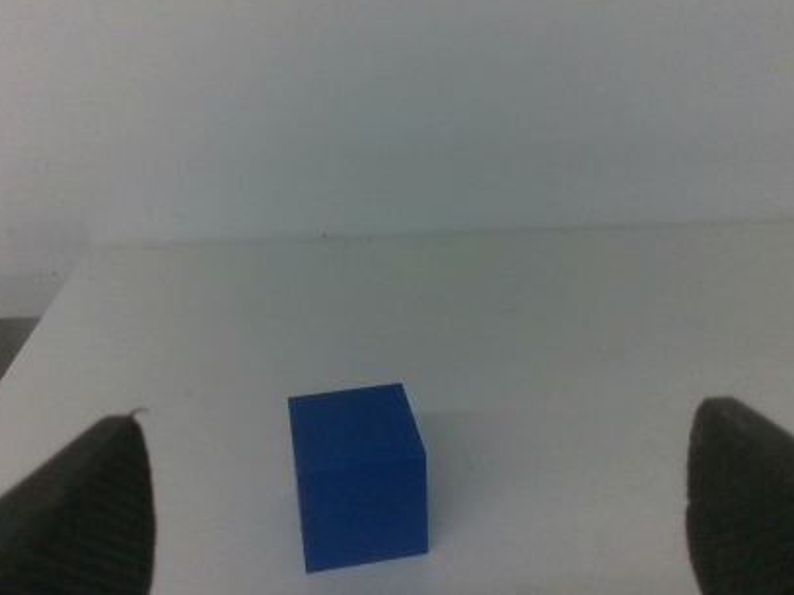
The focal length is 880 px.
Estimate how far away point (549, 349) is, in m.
0.496
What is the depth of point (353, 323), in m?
0.527
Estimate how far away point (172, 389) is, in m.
0.467
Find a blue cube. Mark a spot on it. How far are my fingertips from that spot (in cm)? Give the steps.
Where the fingertips would meet: at (419, 475), depth ~ 11.9 cm
Blue cube: at (357, 477), depth ~ 32.8 cm
Forward = object depth - fingertip depth = 32.8 - 11.9 = 20.9 cm
Right of the fingertips ~ -1.6 cm
Down from the fingertips ~ 5.5 cm
Total distance = sqrt(forward**2 + right**2 + down**2) = sqrt(20.9**2 + (-1.6)**2 + 5.5**2) = 21.7 cm
